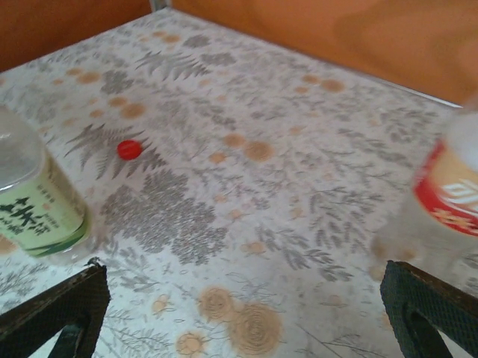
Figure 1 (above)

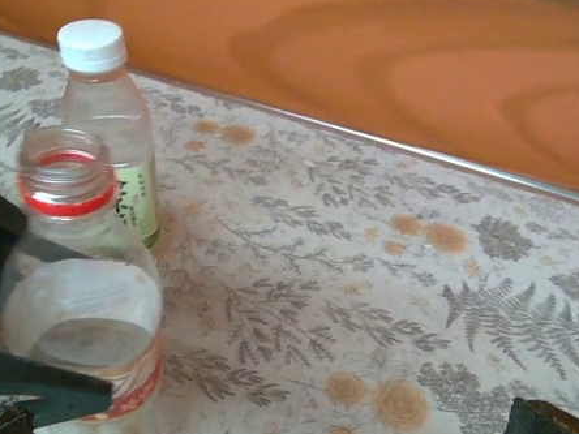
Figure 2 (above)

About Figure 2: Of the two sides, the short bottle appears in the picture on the left.
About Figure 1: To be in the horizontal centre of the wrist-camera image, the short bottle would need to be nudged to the right.
